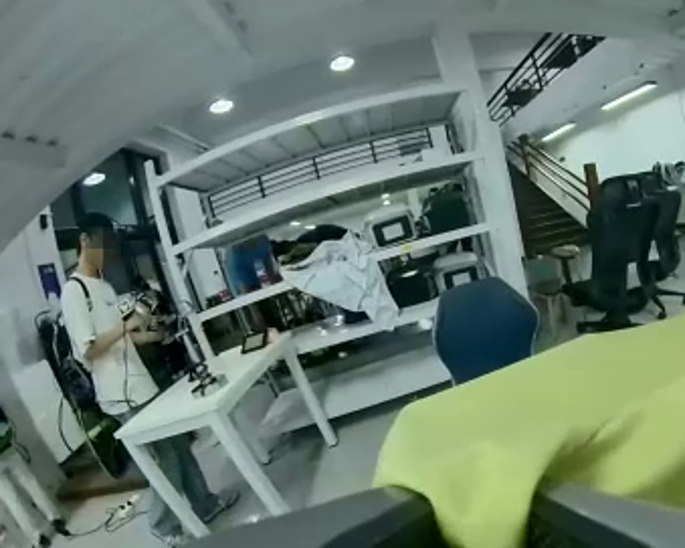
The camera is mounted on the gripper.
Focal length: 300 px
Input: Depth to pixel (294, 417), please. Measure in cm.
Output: about 199 centimetres
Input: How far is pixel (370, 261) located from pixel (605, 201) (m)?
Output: about 1.31 metres
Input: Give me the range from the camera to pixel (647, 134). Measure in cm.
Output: about 298 centimetres
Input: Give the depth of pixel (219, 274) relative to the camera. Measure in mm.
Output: about 2360 millimetres
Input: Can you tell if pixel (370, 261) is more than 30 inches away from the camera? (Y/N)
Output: Y
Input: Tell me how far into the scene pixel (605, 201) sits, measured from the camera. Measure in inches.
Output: about 46 inches
